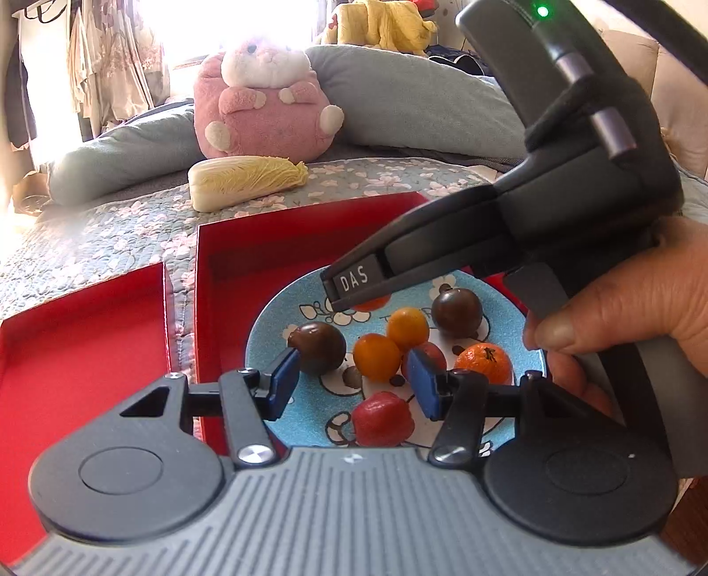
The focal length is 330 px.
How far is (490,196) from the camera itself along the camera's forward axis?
0.08 m

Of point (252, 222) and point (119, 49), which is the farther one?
point (119, 49)

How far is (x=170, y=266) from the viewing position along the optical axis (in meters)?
0.35

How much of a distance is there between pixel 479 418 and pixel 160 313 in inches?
11.80

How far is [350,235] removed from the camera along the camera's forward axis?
34.8cm

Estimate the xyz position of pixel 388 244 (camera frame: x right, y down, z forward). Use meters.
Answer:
(0.010, -0.010, 0.097)

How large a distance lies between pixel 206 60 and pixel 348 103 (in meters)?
0.37

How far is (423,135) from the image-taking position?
0.70 metres

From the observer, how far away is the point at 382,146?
0.76 m

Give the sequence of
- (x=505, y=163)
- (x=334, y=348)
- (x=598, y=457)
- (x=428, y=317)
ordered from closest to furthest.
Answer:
1. (x=598, y=457)
2. (x=334, y=348)
3. (x=428, y=317)
4. (x=505, y=163)

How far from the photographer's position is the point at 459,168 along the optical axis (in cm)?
60.5

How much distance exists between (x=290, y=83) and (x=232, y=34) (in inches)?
77.31

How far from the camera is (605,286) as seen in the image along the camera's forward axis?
0.233 feet

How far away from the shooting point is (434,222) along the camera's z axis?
0.09m

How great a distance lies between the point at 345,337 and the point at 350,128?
65.1 centimetres

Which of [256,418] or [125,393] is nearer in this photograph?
[256,418]

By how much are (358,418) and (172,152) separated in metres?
0.74

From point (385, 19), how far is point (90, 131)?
1.93 meters

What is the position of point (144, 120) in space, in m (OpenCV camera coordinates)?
(-0.535, -0.402, 0.642)

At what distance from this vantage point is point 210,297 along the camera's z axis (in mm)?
270

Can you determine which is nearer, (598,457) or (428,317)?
(598,457)

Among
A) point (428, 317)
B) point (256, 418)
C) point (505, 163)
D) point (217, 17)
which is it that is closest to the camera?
point (256, 418)

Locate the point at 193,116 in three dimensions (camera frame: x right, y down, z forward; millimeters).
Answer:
(-390, -392, 660)
